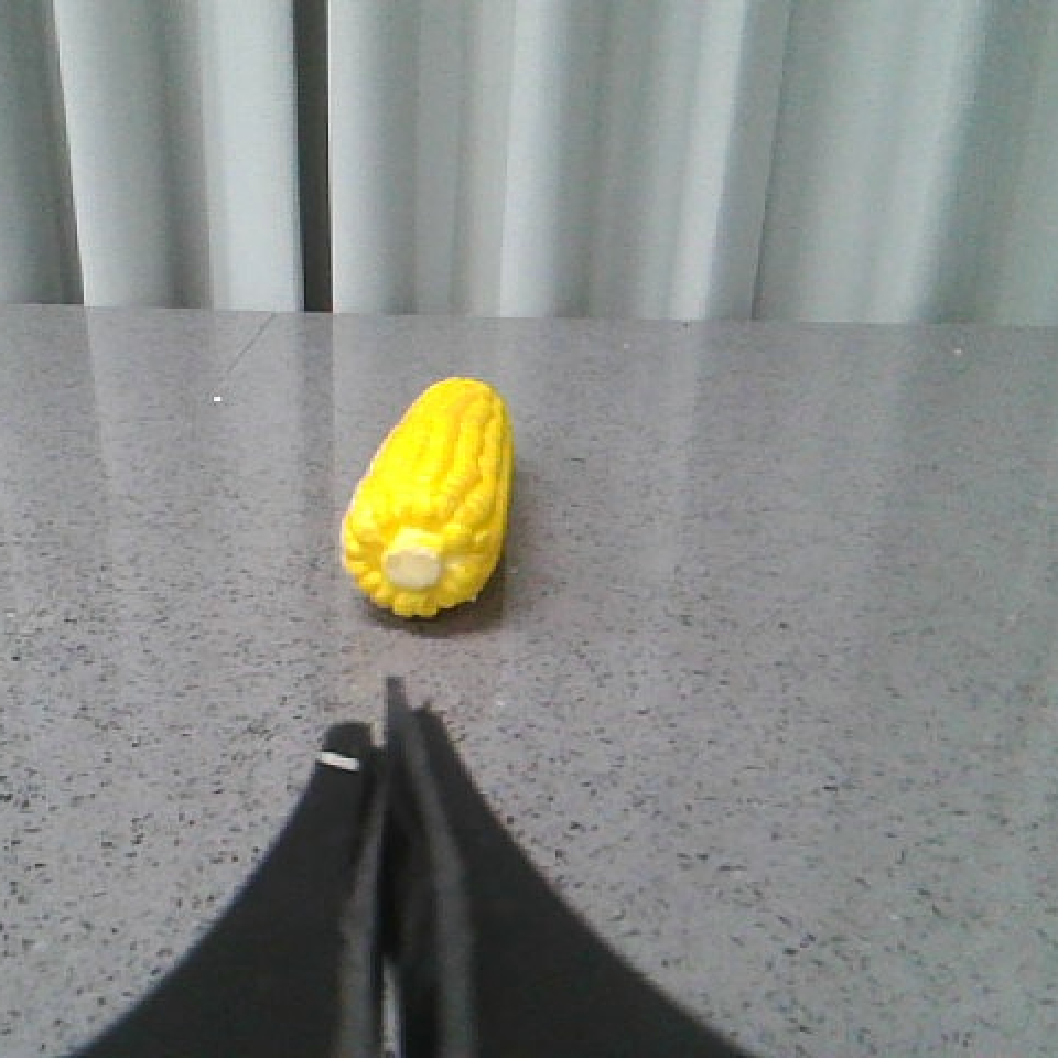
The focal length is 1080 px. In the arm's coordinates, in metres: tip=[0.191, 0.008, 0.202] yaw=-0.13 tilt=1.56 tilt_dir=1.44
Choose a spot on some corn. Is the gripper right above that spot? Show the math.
Corn: pixel (428, 512)
Spot straight below the gripper: below the picture
Gap right in the picture ~ 0.012 m
Gap up in the picture ~ 0.202 m
Picture right, in the arm's axes = (cos(yaw), sin(yaw)) = (cos(-0.13), sin(-0.13)) = (0.992, -0.130)
Picture up, in the arm's axes = (-sin(yaw), cos(yaw)) = (0.130, 0.992)
Move = gap right * picture right + gap up * picture up = 0.012 * (0.992, -0.130) + 0.202 * (0.130, 0.992) = (0.038, 0.199) m
New position = tip + move = (0.191, 0.008) + (0.038, 0.199) = (0.229, 0.207) m
Length of the move = sqrt(0.038**2 + 0.199**2) = 0.203 m
Lined up (within 0.02 m)? 0.203 >= 0.02, so no
